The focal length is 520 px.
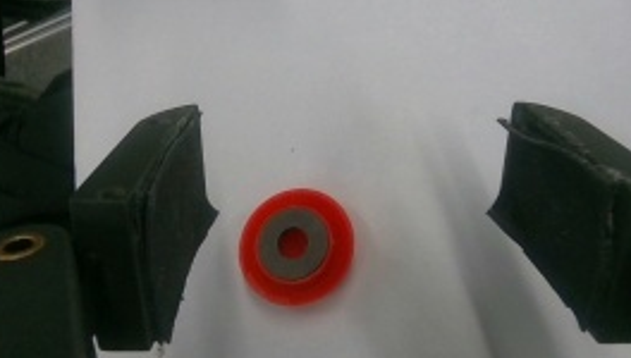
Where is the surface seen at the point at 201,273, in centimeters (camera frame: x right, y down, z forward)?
(-3.0, 2.5, 13.7)

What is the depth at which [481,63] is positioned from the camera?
140 mm

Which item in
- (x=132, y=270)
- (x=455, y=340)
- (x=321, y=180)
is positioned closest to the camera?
(x=132, y=270)

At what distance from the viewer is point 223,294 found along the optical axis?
134mm

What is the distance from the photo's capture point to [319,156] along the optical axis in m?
0.142

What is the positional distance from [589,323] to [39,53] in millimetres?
1222

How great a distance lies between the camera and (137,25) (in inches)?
7.09

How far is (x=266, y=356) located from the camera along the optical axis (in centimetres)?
12.5

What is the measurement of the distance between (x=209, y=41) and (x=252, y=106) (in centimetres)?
3.2

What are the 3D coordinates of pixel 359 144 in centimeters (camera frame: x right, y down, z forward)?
(1.2, -0.9, 14.0)

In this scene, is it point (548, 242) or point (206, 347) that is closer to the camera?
point (548, 242)

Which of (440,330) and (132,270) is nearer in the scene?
(132,270)

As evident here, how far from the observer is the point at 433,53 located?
14.5 cm

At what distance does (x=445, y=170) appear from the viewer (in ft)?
0.430

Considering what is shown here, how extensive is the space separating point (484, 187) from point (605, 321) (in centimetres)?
6.5

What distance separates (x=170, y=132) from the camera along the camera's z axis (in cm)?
7.5

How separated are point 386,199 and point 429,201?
1.1cm

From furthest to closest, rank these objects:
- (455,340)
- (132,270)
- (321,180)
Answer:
(321,180), (455,340), (132,270)

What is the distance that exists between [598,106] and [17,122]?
29.5 centimetres

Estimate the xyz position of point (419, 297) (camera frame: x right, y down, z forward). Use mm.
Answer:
(24, 27, 121)

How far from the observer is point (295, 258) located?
12.3 centimetres

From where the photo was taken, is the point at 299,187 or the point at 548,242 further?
the point at 299,187

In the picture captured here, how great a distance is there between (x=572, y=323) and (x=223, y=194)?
9.1cm
